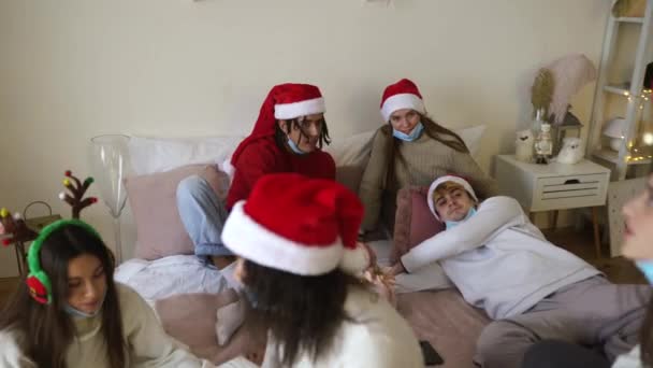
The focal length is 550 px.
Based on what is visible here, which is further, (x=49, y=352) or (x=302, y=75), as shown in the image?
(x=302, y=75)

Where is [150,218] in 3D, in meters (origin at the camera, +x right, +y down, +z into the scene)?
(-0.69, 0.14, 2.19)

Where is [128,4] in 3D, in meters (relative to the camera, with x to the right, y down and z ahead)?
(-0.80, -0.72, 2.22)

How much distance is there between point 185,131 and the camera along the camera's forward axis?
2445 mm

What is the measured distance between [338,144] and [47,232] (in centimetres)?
146

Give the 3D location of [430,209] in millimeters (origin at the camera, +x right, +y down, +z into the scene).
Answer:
(410, 100, 2188)

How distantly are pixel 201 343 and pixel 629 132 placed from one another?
2317 mm

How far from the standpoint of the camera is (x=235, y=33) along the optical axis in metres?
2.36

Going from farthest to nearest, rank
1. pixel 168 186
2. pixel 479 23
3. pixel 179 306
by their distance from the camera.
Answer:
pixel 479 23 > pixel 168 186 > pixel 179 306

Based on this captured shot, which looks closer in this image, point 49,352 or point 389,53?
point 49,352

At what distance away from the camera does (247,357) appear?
5.40 ft

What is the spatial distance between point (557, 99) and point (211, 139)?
1669 millimetres

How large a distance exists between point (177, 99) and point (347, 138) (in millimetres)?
774

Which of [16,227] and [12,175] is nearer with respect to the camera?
[16,227]

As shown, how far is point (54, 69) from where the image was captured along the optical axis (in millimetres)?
2229

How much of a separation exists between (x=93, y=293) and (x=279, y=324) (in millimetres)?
486

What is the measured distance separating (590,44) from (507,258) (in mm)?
1544

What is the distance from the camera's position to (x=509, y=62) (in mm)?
2785

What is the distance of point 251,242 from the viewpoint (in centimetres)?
106

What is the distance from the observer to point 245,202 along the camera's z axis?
3.75 ft

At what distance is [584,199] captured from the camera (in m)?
2.68

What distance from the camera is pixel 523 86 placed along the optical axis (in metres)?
2.85

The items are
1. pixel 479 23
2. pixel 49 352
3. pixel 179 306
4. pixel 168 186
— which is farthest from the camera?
pixel 479 23
